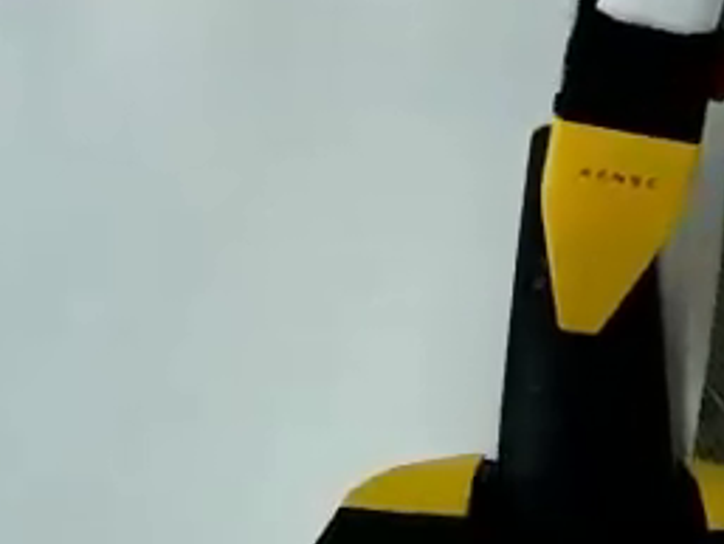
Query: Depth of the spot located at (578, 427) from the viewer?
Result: It's about 10.6 centimetres away.
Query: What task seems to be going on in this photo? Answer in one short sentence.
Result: No clear task can be made out, as the gripper is just held over a plain pale surface.
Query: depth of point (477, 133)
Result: It's 21.4 centimetres away.
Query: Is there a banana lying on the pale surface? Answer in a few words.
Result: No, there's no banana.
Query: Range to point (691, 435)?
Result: Its depth is about 12.3 centimetres.
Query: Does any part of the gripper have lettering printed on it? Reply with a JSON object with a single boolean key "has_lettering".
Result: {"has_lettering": true}
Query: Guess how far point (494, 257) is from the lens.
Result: Somewhere near 17.5 centimetres.
